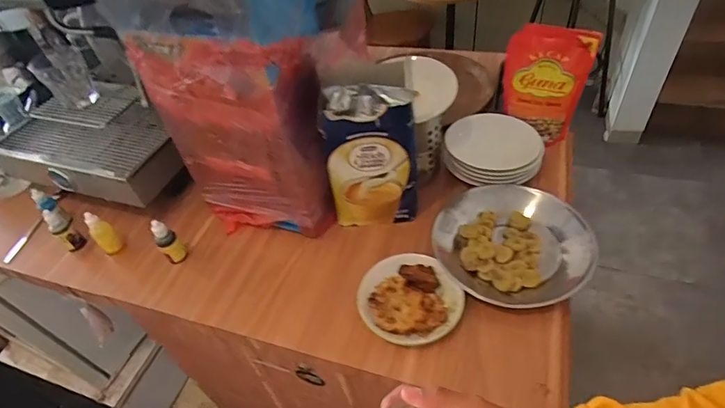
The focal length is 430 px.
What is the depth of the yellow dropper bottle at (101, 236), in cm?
68.6
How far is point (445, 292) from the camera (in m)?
0.545
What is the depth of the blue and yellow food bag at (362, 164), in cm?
61.8
